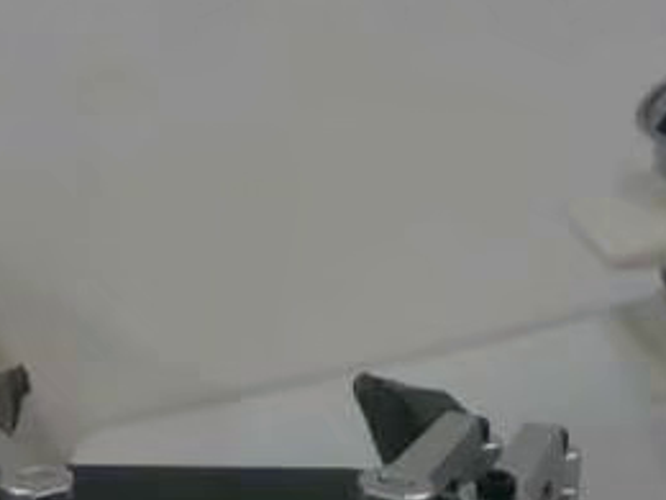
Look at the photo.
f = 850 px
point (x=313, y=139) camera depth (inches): 26
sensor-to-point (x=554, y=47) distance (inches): 26
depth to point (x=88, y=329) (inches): 28
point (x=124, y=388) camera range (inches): 28
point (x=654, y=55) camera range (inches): 26
